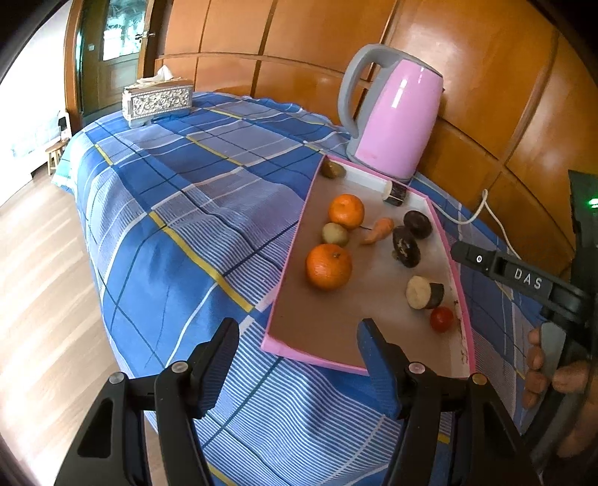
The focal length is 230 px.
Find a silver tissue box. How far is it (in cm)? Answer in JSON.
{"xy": [144, 103], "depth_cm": 33.4}
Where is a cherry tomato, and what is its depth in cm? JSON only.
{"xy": [441, 317], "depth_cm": 18.4}
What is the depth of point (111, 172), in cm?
24.4
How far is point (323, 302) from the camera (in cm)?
19.1
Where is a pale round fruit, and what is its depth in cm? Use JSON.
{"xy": [333, 233], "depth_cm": 22.0}
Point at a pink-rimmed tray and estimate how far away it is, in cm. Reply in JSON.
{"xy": [312, 324], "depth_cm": 17.6}
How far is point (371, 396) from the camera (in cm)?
14.9
